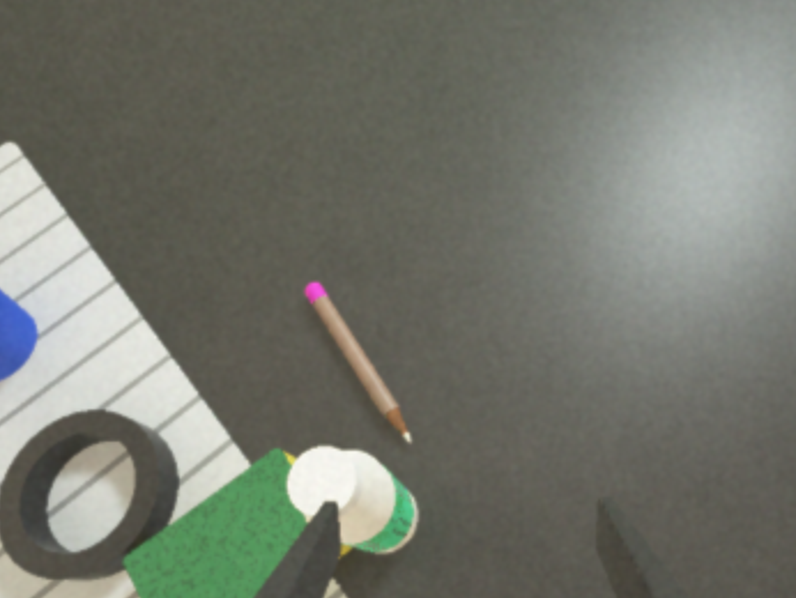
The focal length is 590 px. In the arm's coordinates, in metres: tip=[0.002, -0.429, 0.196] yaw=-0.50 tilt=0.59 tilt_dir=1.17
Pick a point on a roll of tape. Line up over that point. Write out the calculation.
Roll of tape: at (37, 484)
Where the gripper would land: (491, 561)
Gap right in the picture ≈ -0.297 m
Gap up in the picture ≈ 0.052 m
Picture right, in the arm's axes = (cos(yaw), sin(yaw)) = (cos(-0.50), sin(-0.50)) = (0.878, -0.479)
Picture up, in the arm's axes = (-sin(yaw), cos(yaw)) = (0.479, 0.878)
Move = gap right × picture right + gap up × picture up = -0.297 × (0.878, -0.479) + 0.052 × (0.479, 0.878) = (-0.236, 0.188) m
Goal = tip + move = (0.002, -0.429) + (-0.236, 0.188) = (-0.234, -0.241) m
Length of the move = √((-0.236)² + 0.188²) = 0.302 m
Lined up before the move (within 0.02 m)? 0.302 ≥ 0.02, so no
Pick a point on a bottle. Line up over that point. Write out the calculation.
Bottle: at (355, 495)
Where the gripper would land: (491, 561)
Gap right in the picture ≈ -0.055 m
Gap up in the picture ≈ 0.022 m
Picture right, in the arm's axes = (cos(yaw), sin(yaw)) = (cos(-0.50), sin(-0.50)) = (0.878, -0.479)
Picture up, in the arm's axes = (-sin(yaw), cos(yaw)) = (0.479, 0.878)
Move = gap right × picture right + gap up × picture up = -0.055 × (0.878, -0.479) + 0.022 × (0.479, 0.878) = (-0.038, 0.046) m
Goal = tip + move = (0.002, -0.429) + (-0.038, 0.046) = (-0.036, -0.383) m
Length of the move = √((-0.038)² + 0.046²) = 0.060 m
Lined up before the move (within 0.02 m)? 0.060 ≥ 0.02, so no
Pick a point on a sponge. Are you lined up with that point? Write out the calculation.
Sponge: at (217, 557)
Where the gripper would land: (491, 561)
Gap right in the picture ≈ -0.158 m
Gap up in the picture ≈ 0.003 m
Picture right, in the arm's axes = (cos(yaw), sin(yaw)) = (cos(-0.50), sin(-0.50)) = (0.878, -0.479)
Picture up, in the arm's axes = (-sin(yaw), cos(yaw)) = (0.479, 0.878)
Move = gap right × picture right + gap up × picture up = -0.158 × (0.878, -0.479) + 0.003 × (0.479, 0.878) = (-0.137, 0.078) m
Goal = tip + move = (0.002, -0.429) + (-0.137, 0.078) = (-0.135, -0.351) m
Length of the move = √((-0.137)² + 0.078²) = 0.158 m
Lined up (within 0.02 m)? 0.158 ≥ 0.02, so no
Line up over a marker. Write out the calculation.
Marker: at (357, 357)
Where the gripper would land: (491, 561)
Gap right in the picture ≈ -0.086 m
Gap up in the picture ≈ 0.133 m
Picture right, in the arm's axes = (cos(yaw), sin(yaw)) = (cos(-0.50), sin(-0.50)) = (0.878, -0.479)
Picture up, in the arm's axes = (-sin(yaw), cos(yaw)) = (0.479, 0.878)
Move = gap right × picture right + gap up × picture up = -0.086 × (0.878, -0.479) + 0.133 × (0.479, 0.878) = (-0.012, 0.158) m
Goal = tip + move = (0.002, -0.429) + (-0.012, 0.158) = (-0.010, -0.271) m
Length of the move = √((-0.012)² + 0.158²) = 0.158 m
Lined up before the move (within 0.02 m)? 0.158 ≥ 0.02, so no
